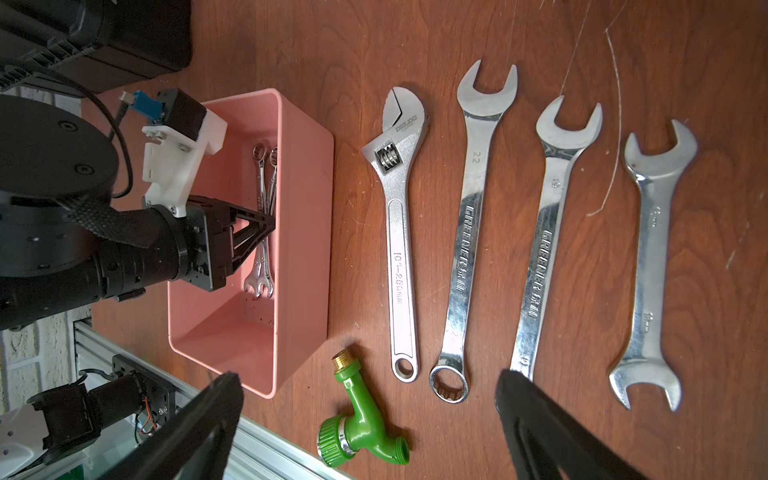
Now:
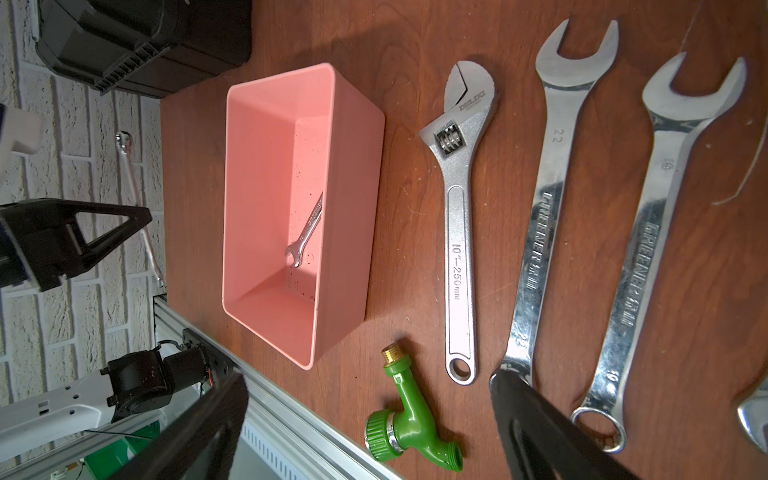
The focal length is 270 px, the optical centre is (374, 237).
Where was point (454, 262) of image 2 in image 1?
[396, 269]
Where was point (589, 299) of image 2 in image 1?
[506, 296]
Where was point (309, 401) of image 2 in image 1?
[260, 417]
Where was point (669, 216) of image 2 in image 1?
[559, 225]
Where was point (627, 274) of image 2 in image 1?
[531, 273]
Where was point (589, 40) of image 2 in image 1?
[497, 78]
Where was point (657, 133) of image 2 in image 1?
[547, 159]
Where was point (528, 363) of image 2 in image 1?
[460, 356]
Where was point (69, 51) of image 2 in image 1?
out of view
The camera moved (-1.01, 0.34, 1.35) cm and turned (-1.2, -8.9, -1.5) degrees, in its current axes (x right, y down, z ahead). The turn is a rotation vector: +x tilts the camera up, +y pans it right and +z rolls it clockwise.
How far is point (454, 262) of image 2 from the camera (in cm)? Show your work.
In image 1: (396, 269)
Lens distortion: small
Without the rotation = (396, 269) rotated by (1.2, 8.9, 1.5) degrees = (438, 265)
Parallax in x = 438 - 454 = -16 px
Pixels from centre = 438 - 374 = 64 px
Depth = (focal length · move right - pixels from centre · move ahead) / parallax = (270 · (-1.01) - 64 · 1.35) / (-16) = (-272.7 - 86.4) / (-16) = -359.1 / (-16) = 22.4 cm
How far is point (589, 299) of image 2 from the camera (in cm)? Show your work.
In image 1: (506, 296)
Lens distortion: small
Without the rotation = (506, 296) rotated by (1.2, 8.9, 1.5) degrees = (560, 300)
Parallax in x = 560 - 589 = -29 px
Pixels from centre = 560 - 374 = 186 px
Depth = (focal length · move right - pixels from centre · move ahead) / parallax = (270 · (-1.01) - 186 · 1.35) / (-29) = (-272.7 - 251.1) / (-29) = -523.8 / (-29) = 18.1 cm
